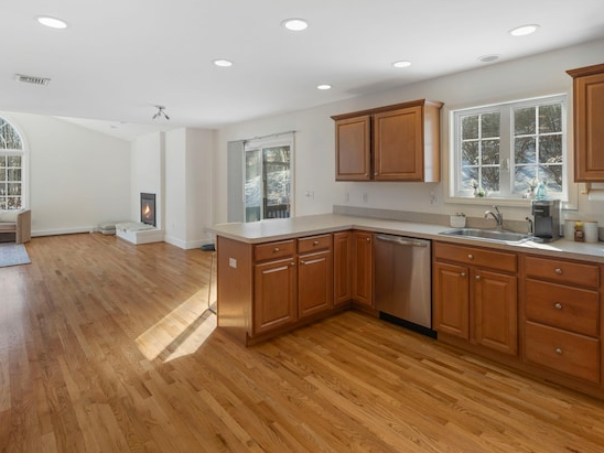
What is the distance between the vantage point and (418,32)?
8.70ft

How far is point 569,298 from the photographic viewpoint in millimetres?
2357

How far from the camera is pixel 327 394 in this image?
244 centimetres

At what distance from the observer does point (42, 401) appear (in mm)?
2390

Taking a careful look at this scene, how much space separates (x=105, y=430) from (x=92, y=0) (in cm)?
242

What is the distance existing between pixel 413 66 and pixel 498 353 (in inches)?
98.0

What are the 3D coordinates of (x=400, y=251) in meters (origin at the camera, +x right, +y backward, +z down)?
(0.87, -3.34, 0.22)

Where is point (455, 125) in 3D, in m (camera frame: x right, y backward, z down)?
(1.49, -3.65, -0.98)

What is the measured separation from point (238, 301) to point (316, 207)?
2.28 metres

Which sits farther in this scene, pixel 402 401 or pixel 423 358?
pixel 423 358

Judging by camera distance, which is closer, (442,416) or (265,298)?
(442,416)

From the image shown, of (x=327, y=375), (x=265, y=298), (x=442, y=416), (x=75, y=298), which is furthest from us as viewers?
(x=75, y=298)

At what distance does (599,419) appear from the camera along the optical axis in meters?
2.12

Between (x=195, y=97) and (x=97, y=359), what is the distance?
10.3 feet

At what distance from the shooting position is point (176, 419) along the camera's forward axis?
2199mm

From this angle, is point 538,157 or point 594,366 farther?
point 538,157

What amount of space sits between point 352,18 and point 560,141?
6.45 ft

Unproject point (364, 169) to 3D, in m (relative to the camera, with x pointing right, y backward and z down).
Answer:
(0.66, -4.01, -0.60)

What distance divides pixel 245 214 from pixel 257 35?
14.4 ft

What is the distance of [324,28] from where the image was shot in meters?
2.59

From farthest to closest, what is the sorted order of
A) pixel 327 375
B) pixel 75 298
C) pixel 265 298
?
pixel 75 298
pixel 265 298
pixel 327 375

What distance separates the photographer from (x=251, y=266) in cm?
305

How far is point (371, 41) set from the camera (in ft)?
9.25
